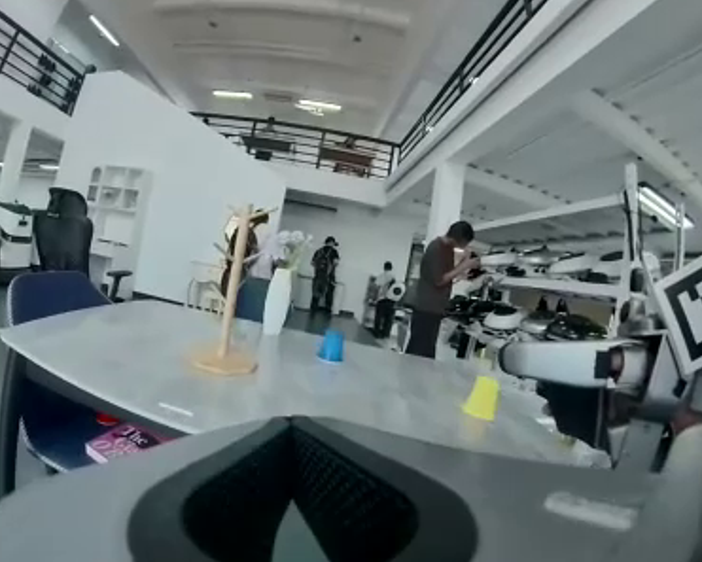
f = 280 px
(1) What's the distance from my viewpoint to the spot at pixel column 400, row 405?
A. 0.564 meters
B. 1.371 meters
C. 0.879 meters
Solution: A
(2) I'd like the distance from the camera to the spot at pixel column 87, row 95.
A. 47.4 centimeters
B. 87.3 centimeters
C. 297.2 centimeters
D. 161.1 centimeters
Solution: C
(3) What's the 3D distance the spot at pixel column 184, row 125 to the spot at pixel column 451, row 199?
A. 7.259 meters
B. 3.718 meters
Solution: B
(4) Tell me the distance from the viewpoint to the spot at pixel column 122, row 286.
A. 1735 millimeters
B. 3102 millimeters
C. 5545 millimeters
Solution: B
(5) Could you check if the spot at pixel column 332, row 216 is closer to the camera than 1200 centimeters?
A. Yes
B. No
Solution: A
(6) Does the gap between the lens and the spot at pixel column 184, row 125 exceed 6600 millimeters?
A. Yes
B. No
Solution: B
